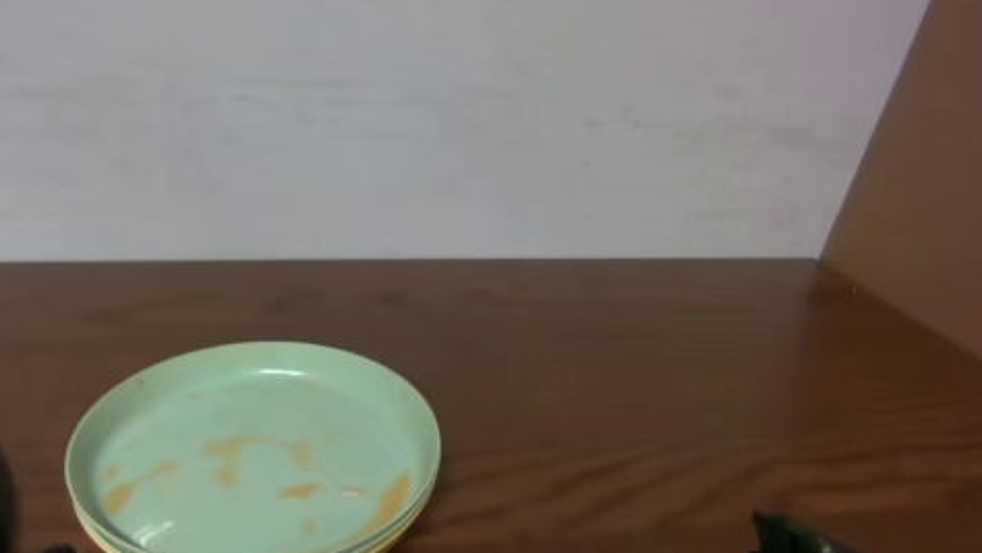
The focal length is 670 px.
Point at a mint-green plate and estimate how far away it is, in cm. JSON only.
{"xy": [253, 454], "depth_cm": 35.6}
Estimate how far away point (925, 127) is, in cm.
58.3
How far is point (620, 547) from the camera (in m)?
0.333
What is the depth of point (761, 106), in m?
0.605
